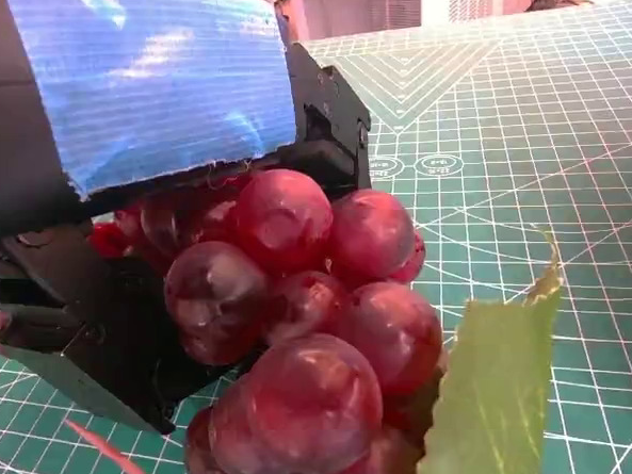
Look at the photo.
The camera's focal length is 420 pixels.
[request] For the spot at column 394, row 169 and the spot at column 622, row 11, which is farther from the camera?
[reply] the spot at column 622, row 11
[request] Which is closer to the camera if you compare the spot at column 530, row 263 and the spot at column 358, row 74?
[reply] the spot at column 530, row 263
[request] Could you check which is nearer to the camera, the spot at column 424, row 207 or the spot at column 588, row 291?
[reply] the spot at column 588, row 291
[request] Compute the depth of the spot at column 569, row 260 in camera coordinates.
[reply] 13.6 cm
